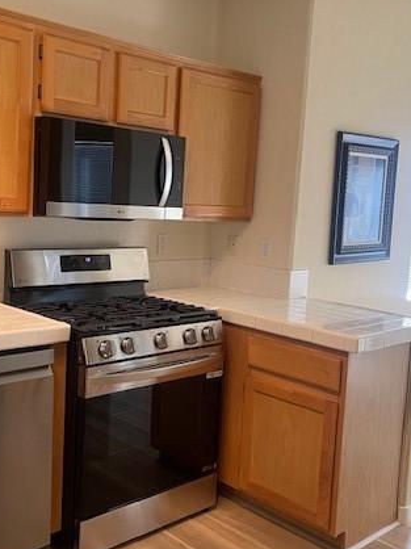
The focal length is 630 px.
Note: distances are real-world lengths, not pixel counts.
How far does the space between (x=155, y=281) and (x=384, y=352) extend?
132cm

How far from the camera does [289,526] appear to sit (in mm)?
2873

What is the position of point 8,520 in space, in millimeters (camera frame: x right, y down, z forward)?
(-721, 900, 2282)

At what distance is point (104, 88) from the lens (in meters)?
2.73

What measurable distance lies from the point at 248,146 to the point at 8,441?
1.98 m

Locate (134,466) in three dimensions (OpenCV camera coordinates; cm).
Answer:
(-30, 81, 263)

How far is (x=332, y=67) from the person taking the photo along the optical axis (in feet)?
11.0

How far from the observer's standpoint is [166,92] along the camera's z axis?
297 centimetres

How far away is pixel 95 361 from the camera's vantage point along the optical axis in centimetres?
239

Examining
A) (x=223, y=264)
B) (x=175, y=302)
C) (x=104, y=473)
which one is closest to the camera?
(x=104, y=473)

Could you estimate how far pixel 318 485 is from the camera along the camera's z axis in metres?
2.65

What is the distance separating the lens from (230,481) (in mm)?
2993

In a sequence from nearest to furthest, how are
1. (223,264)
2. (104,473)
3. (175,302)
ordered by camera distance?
(104,473), (175,302), (223,264)

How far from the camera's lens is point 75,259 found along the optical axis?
2966 millimetres

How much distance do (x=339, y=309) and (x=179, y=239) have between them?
100cm

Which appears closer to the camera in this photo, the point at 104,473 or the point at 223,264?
the point at 104,473

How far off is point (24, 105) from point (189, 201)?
3.19ft

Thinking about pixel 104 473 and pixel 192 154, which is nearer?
pixel 104 473

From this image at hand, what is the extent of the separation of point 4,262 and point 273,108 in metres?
1.62

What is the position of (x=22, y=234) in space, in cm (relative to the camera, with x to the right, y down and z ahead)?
(-84, -18, 286)

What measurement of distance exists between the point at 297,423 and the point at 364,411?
286 millimetres

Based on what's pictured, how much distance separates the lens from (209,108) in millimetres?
3173
